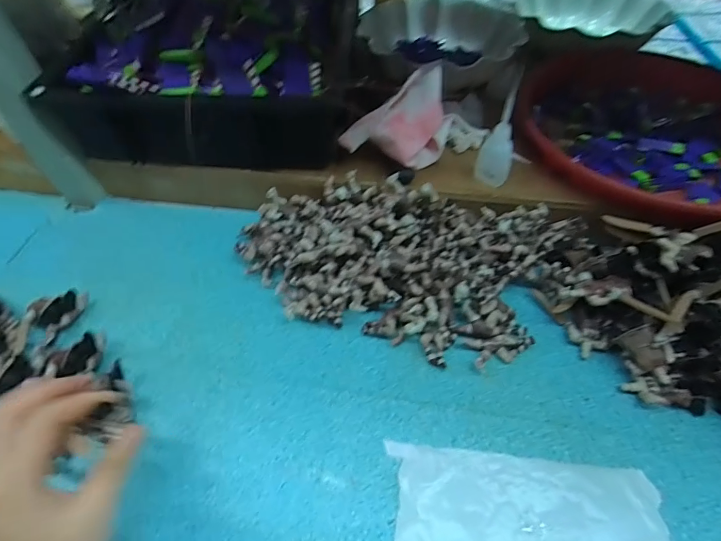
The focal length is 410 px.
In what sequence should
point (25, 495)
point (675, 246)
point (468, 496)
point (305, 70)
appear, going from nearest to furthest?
point (25, 495), point (468, 496), point (675, 246), point (305, 70)

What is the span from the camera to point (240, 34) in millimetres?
418

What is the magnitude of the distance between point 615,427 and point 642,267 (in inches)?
6.03

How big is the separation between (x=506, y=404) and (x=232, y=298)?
0.288 meters

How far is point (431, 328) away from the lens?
396 millimetres

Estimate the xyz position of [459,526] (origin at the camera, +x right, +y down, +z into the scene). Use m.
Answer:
(0.074, 0.191, 0.310)

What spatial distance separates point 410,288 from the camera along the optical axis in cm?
39.4

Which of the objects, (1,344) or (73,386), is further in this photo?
(1,344)

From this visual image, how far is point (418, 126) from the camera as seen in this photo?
0.429m

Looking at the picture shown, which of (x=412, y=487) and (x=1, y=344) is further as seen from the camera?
(x=1, y=344)

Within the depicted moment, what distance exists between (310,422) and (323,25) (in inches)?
16.64

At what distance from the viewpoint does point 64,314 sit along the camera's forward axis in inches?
16.13

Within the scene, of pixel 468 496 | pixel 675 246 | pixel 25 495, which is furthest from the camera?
pixel 675 246

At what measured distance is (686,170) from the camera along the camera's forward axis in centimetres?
41.7

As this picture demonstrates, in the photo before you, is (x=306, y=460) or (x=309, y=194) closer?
(x=306, y=460)

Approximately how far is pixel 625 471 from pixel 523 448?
0.259 ft

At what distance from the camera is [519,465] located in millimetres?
334

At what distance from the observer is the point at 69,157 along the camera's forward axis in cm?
46.8

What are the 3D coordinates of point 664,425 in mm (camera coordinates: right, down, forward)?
(259, 132, 354)

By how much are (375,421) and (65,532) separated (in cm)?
22.0

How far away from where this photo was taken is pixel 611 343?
0.375 m

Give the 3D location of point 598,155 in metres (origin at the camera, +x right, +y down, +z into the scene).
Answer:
(0.254, -0.122, 0.442)

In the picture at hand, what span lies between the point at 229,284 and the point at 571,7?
0.671m
